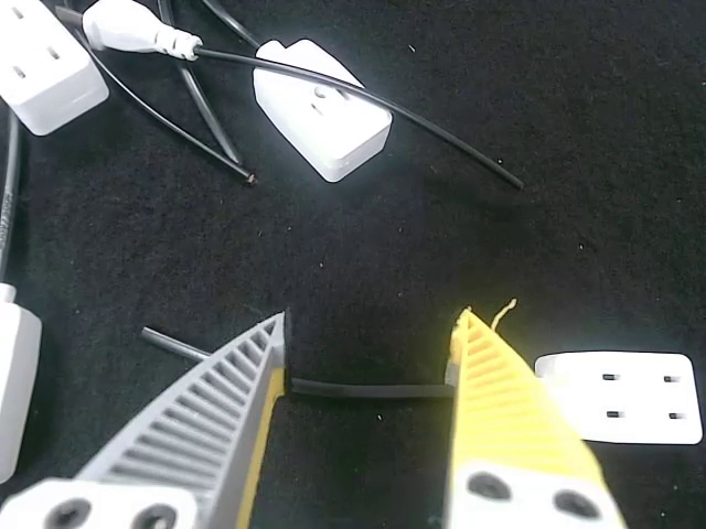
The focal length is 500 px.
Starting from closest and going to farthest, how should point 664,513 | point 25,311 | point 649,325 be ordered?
point 25,311, point 664,513, point 649,325

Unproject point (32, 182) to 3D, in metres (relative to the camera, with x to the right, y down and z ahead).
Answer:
(-0.104, -0.026, 0.171)

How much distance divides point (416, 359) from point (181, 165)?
0.356 ft

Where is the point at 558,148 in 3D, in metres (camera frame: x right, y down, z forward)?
(0.092, -0.046, 0.212)

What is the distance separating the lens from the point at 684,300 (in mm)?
199

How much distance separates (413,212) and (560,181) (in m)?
0.066

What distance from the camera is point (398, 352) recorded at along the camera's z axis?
173mm

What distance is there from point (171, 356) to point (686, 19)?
0.292m

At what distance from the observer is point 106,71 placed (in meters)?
0.183

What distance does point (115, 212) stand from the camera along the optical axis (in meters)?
0.173

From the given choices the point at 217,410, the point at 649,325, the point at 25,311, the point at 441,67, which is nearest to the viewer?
the point at 217,410

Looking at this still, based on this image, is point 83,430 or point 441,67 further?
point 441,67

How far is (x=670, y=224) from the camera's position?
0.209 m

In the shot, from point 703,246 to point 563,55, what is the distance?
0.103 meters

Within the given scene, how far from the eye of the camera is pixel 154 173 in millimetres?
179

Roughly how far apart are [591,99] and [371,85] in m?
0.100

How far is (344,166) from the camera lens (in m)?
0.179

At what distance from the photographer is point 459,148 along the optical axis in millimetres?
175

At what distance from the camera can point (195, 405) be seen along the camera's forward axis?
0.280 ft

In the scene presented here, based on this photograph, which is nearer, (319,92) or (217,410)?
(217,410)

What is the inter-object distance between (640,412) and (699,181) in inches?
4.65

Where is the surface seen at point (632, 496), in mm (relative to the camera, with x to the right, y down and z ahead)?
(100, 81, 171)

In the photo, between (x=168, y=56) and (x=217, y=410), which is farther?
(x=168, y=56)
